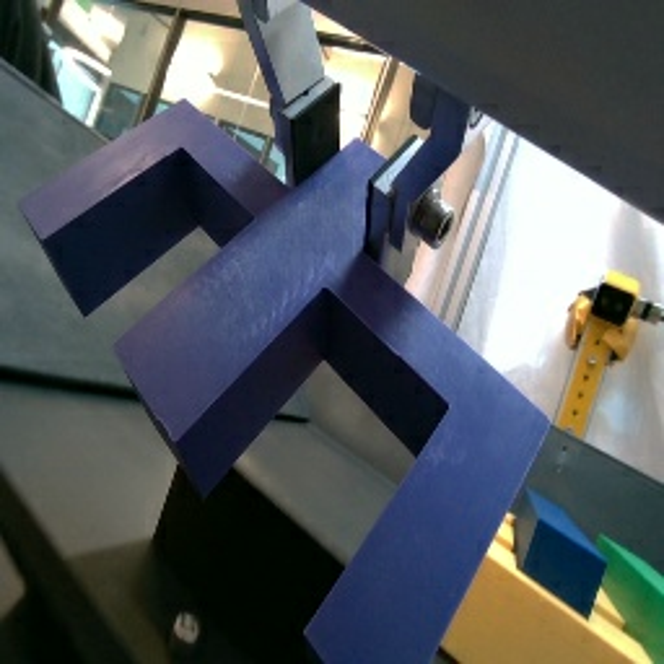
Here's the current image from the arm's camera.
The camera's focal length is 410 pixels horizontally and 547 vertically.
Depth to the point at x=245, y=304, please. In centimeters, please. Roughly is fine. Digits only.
15
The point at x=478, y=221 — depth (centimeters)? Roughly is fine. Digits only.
64
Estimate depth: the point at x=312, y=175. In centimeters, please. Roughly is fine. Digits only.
19
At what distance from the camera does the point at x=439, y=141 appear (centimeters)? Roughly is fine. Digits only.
15
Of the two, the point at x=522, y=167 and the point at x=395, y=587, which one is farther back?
point at x=522, y=167
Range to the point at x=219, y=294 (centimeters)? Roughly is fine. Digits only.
15
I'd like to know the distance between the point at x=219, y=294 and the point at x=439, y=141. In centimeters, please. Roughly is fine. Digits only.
9
